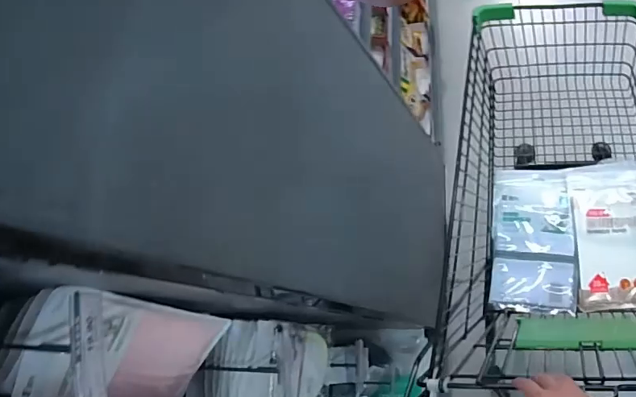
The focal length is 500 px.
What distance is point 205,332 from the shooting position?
71.1cm

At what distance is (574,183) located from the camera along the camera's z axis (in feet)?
3.354

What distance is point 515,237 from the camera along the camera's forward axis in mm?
1038

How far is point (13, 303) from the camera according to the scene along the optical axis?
1.874 ft

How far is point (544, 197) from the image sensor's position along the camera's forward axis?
41.22 inches

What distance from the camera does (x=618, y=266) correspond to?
3.038 ft

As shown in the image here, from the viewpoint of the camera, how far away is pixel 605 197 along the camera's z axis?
3.227ft
